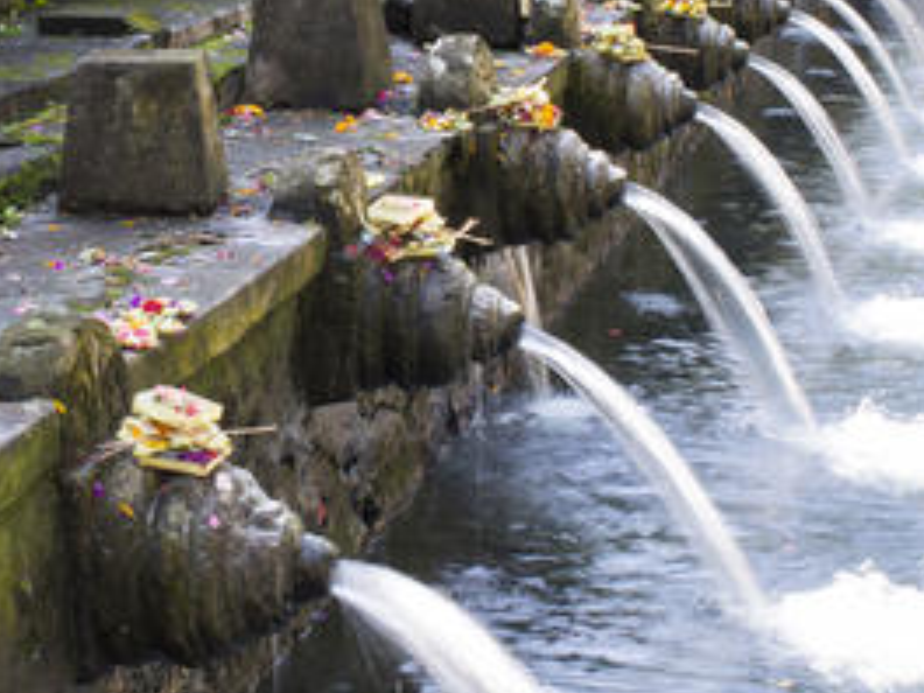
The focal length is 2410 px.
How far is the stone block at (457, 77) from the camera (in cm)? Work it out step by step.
Endpoints: (417, 73), (497, 73)
Actual span: about 26.4 cm
Span in the image = 497 - 417 = 80 px
Distance = focal length * actual span / span in the image = 2410 * 26.4 / 80 = 795.3 cm
